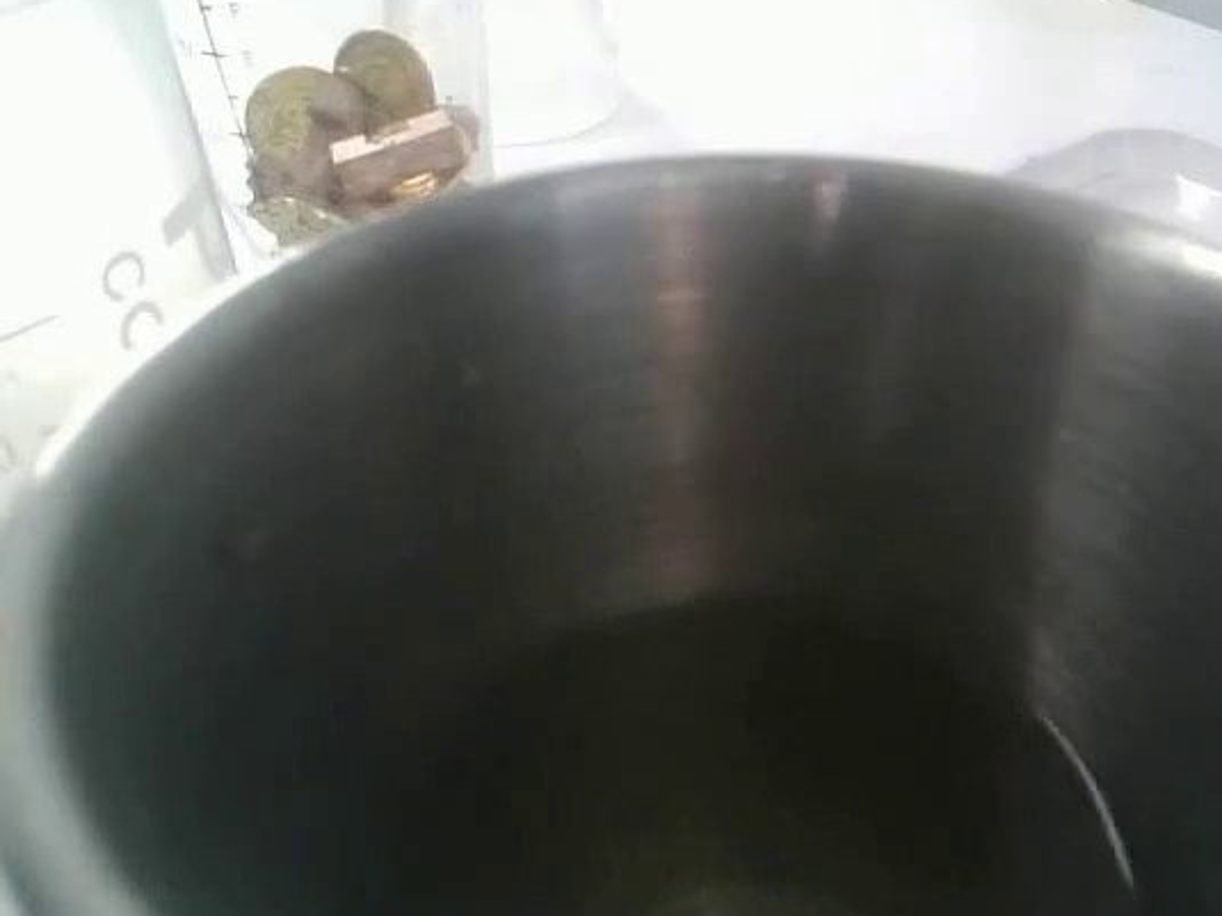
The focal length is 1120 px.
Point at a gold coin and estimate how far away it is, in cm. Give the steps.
Location: (378, 60)
Endpoints: (366, 93), (417, 51)
Size in pixels = sqrt((417 - 366)^2 + (93 - 51)^2) = 66 px
Physical size: about 1.9 cm
Distance = focal length * physical size / size in pixels = 1120 * 1.9 / 66 = 32.2 cm
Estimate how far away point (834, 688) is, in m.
0.147
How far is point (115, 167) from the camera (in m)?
0.137
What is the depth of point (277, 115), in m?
0.299
